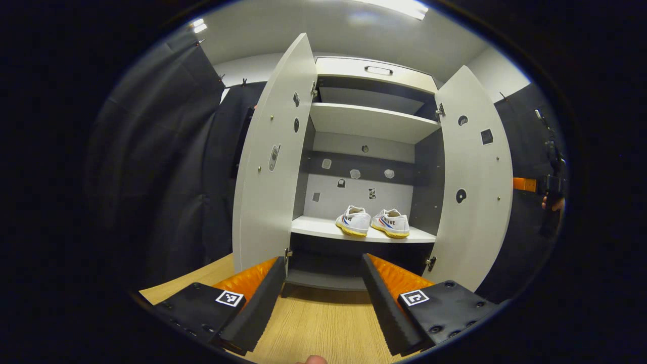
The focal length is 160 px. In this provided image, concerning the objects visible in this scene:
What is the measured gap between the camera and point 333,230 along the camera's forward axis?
1.511 feet

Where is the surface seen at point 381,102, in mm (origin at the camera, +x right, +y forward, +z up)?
(258, 596, 414)

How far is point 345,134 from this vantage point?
696 mm

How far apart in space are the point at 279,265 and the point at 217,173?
3.022 ft

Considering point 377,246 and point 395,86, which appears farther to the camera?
point 377,246

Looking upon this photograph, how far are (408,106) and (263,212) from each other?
72.7cm

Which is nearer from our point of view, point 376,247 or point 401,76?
point 401,76

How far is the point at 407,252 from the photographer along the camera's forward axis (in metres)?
0.581

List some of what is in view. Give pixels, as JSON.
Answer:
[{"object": "wooden floor", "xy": [308, 323]}]

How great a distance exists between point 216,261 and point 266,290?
0.900 m

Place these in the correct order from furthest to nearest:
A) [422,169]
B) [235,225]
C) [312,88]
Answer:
[422,169], [312,88], [235,225]

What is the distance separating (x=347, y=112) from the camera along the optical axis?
504mm

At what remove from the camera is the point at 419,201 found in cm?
58.2

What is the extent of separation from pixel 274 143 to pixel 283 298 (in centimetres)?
56.8

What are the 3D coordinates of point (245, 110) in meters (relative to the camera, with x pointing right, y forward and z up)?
(-0.526, 0.905, 0.581)

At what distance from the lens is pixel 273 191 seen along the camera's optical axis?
28.5cm

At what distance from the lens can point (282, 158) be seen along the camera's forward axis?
1.003 feet

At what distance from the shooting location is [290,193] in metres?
0.393
